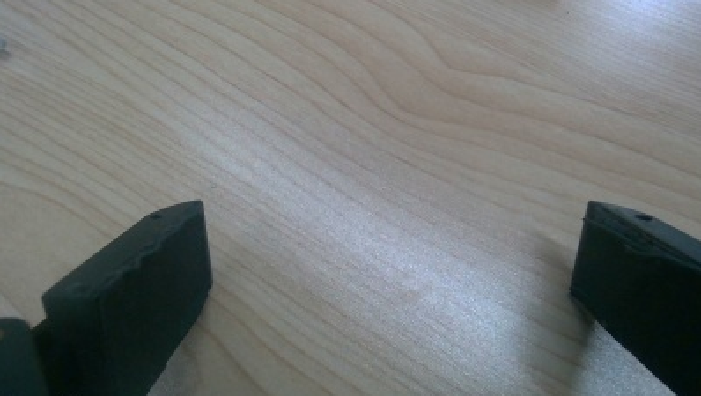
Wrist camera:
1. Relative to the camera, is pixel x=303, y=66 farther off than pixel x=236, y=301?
yes
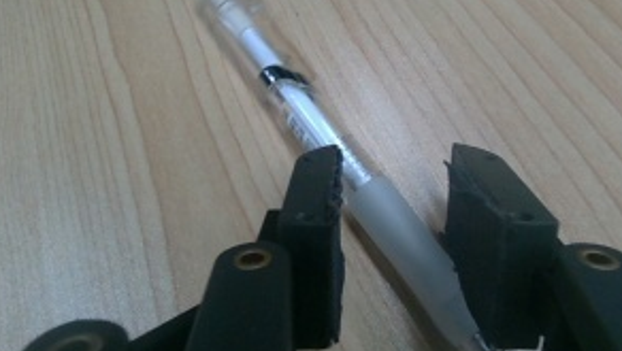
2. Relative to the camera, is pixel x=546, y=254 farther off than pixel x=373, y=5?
no
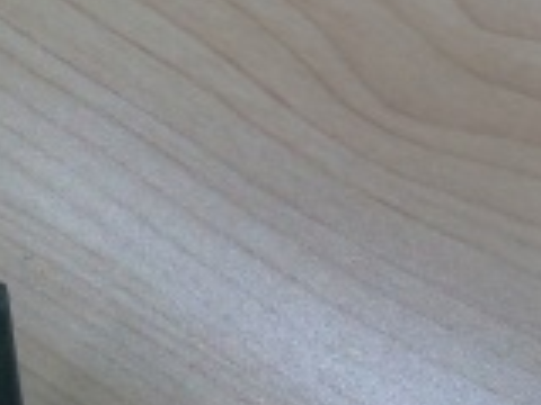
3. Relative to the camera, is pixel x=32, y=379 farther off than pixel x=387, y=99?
no
